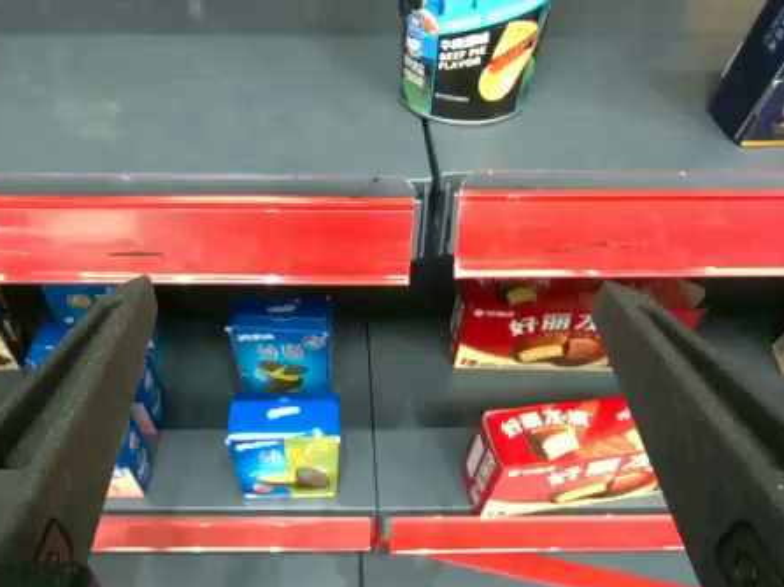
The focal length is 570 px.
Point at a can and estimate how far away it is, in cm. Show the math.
Pixel: (470, 37)
Endpoints: (402, 62), (534, 62)
Size in pixels = 534 − 402 = 132 px
Actual size ≈ 6.2 cm
Distance from the camera = focal length × actual size ÷ size in pixels = 570 × 6.2 ÷ 132 = 26.8 cm
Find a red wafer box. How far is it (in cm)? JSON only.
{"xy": [556, 452], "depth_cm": 51.6}
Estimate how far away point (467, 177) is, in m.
0.26
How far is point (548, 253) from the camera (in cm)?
27.0
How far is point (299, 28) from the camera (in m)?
0.36
